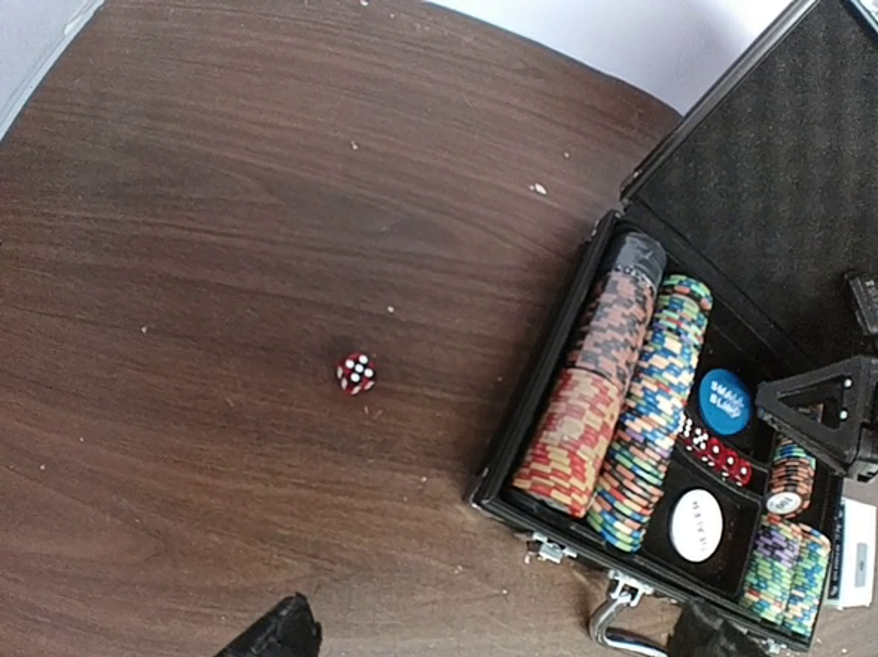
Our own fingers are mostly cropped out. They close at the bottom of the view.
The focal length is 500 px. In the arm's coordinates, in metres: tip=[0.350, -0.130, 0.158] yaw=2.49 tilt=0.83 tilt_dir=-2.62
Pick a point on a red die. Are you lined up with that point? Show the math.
Red die: at (354, 373)
Going straight down, the gripper lands at: (370, 572)
Gap right in the picture ≈ -0.016 m
Gap up in the picture ≈ 0.093 m
Picture right, in the arm's axes = (cos(yaw), sin(yaw)) = (cos(2.49), sin(2.49)) = (-0.795, 0.606)
Picture up, in the arm's axes = (-sin(yaw), cos(yaw)) = (-0.606, -0.795)
Move = gap right * picture right + gap up * picture up = -0.016 * (-0.795, 0.606) + 0.093 * (-0.606, -0.795) = (-0.044, -0.084) m
New position = tip + move = (0.350, -0.130) + (-0.044, -0.084) = (0.306, -0.214) m
Length of the move = sqrt((-0.044)^2 + (-0.084)^2) = 0.095 m
Lined up (within 0.02 m)? 0.095 >= 0.02, so no
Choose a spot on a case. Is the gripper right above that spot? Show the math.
Case: at (804, 149)
Going straight down, the gripper lands at: (370, 572)
Gap right in the picture ≈ 0.214 m
Gap up in the picture ≈ 0.235 m
Picture right, in the arm's axes = (cos(yaw), sin(yaw)) = (cos(2.49), sin(2.49)) = (-0.795, 0.606)
Picture up, in the arm's axes = (-sin(yaw), cos(yaw)) = (-0.606, -0.795)
Move = gap right * picture right + gap up * picture up = 0.214 * (-0.795, 0.606) + 0.235 * (-0.606, -0.795) = (-0.313, -0.057) m
New position = tip + move = (0.350, -0.130) + (-0.313, -0.057) = (0.037, -0.187) m
Length of the move = sqrt((-0.313)^2 + (-0.057)^2) = 0.318 m
Lined up (within 0.02 m)? 0.318 >= 0.02, so no
